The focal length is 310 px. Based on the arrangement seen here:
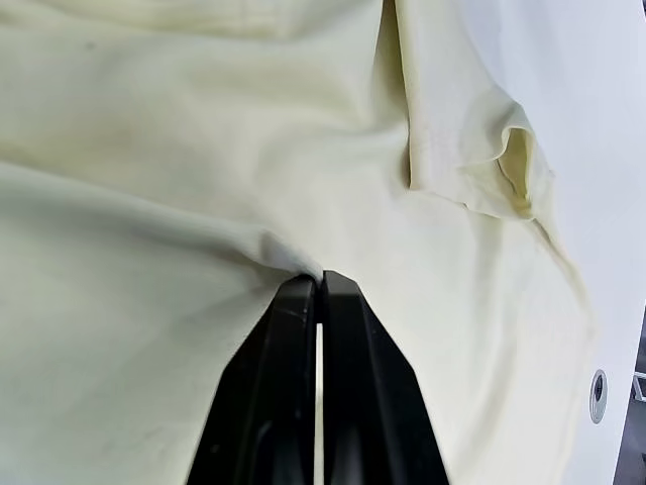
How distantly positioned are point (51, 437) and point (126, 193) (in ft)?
0.214

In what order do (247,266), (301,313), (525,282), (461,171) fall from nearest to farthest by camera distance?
(301,313)
(247,266)
(461,171)
(525,282)

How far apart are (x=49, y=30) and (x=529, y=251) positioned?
0.910ft

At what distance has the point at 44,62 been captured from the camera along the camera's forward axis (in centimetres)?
7.5

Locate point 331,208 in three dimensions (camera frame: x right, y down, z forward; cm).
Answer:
(0.4, -2.0, 11.9)

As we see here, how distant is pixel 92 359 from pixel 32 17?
0.287ft

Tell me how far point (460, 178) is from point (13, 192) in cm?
18.2

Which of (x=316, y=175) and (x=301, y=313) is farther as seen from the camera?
(x=316, y=175)

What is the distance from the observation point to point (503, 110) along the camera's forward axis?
176 mm

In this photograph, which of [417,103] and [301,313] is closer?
[301,313]

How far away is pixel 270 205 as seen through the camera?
100 mm

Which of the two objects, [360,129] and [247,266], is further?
[360,129]

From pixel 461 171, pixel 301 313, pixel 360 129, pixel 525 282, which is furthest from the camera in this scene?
pixel 525 282

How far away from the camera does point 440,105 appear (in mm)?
155

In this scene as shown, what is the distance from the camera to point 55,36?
2.96 inches

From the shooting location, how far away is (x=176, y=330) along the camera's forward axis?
0.292 feet

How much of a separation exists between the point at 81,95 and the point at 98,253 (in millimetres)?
41

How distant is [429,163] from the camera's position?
0.153 meters

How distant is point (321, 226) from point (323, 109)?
45 millimetres

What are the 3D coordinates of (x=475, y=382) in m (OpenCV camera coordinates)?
(0.093, 0.075, 0.187)

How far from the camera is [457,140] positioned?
0.164m

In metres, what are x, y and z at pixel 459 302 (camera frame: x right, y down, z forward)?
(0.079, 0.025, 0.177)

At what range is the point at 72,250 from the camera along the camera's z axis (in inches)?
3.07
